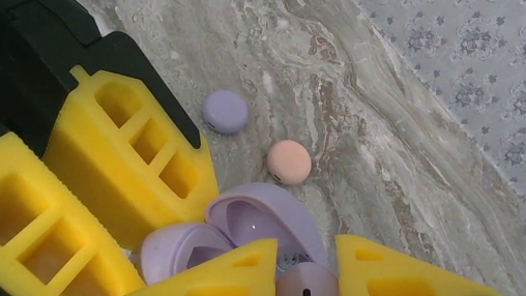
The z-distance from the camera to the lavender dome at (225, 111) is 42.7 cm.
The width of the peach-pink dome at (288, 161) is 5.0 cm.
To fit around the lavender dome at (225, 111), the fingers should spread 4.9 cm.
